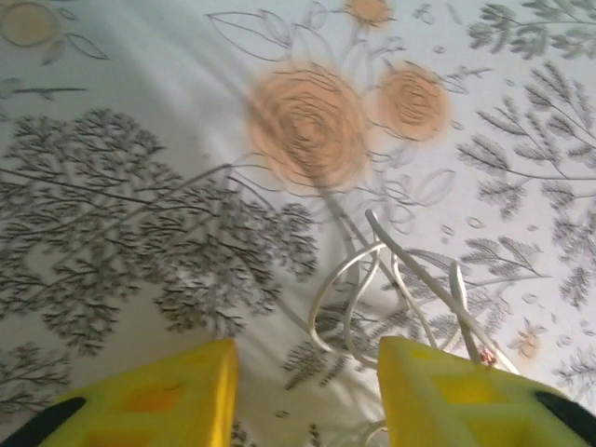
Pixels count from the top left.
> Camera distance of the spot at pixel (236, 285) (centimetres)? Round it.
Looks like 10cm.
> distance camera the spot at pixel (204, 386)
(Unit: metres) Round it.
0.07m, roughly.
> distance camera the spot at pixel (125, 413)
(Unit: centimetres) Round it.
I'd estimate 6cm.
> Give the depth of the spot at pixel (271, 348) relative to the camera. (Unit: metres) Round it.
0.10m, roughly.
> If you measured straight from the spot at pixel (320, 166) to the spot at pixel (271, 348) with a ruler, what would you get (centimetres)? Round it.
Somewhere around 6cm.
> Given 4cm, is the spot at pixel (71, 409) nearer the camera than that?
no
